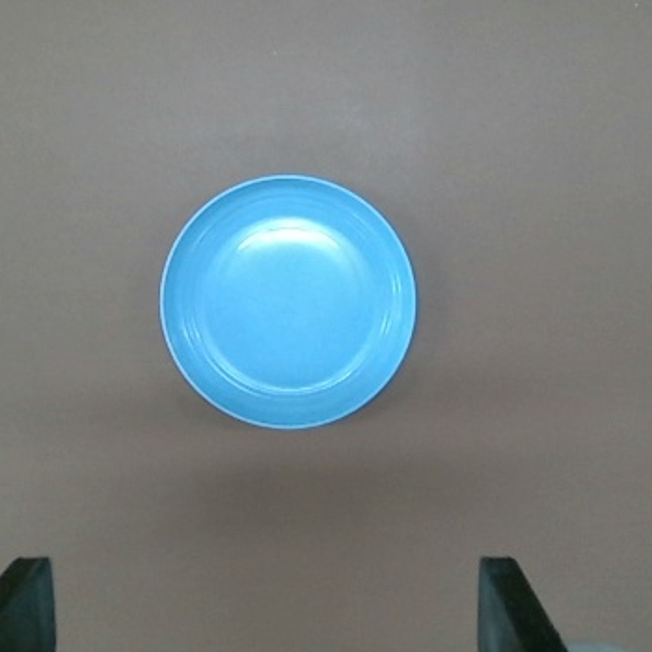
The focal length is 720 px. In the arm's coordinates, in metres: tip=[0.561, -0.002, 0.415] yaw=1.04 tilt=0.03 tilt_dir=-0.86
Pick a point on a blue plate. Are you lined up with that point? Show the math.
Blue plate: at (291, 302)
Going straight down, the gripper lands at: (306, 316)
Error right in the image ≈ -0.012 m
Error up in the image ≈ 0.010 m
Image right, in the arm's axes = (cos(yaw), sin(yaw)) = (cos(1.04), sin(1.04)) = (0.506, 0.862)
Image up, in the arm's axes = (-sin(yaw), cos(yaw)) = (-0.862, 0.506)
Move = error right * image right + error up * image up = -0.012 * (0.506, 0.862) + 0.010 * (-0.862, 0.506) = (-0.015, -0.005) m
Target = tip + move = (0.561, -0.002) + (-0.015, -0.005) = (0.546, -0.007) m
Length of the move = sqrt((-0.015)^2 + (-0.005)^2) = 0.016 m
Lined up (within 0.02 m)? 0.016 < 0.02, so yes
